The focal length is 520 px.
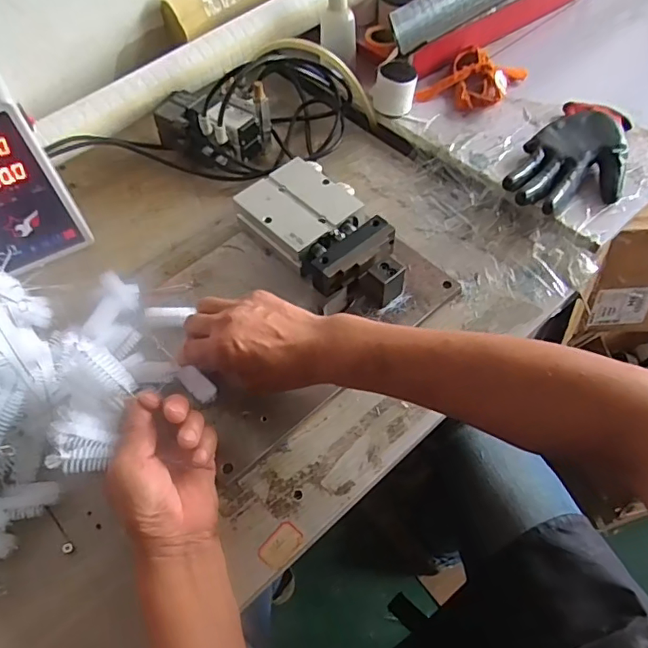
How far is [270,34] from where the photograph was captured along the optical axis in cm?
72.7

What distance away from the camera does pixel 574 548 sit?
506mm

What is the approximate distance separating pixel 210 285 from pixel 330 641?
845 millimetres

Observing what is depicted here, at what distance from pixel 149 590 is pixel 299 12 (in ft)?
2.33

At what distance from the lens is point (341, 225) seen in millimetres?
569

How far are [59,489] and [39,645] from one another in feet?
0.40

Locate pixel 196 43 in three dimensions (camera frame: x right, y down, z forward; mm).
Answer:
(-160, -350, 697)

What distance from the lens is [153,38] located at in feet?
2.46

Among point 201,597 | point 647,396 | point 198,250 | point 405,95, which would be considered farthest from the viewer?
point 405,95

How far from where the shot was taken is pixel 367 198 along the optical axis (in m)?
0.66

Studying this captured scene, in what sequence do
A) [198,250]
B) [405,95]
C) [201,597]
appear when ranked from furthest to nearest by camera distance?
[405,95]
[198,250]
[201,597]

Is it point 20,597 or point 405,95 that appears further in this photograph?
point 405,95

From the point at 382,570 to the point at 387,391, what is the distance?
2.471 feet

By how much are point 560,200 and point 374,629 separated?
2.887 ft

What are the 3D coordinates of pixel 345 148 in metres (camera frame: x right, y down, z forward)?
(0.029, -0.230, 0.717)

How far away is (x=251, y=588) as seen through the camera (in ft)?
1.30

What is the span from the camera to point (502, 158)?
2.154 feet

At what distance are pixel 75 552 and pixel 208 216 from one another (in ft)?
1.31

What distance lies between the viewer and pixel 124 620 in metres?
0.40

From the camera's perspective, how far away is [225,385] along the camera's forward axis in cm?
48.1

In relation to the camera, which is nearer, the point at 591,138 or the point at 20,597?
the point at 20,597

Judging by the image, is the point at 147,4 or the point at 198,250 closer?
the point at 198,250

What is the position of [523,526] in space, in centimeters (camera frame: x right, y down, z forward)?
(21.2, 21.7, 52.5)
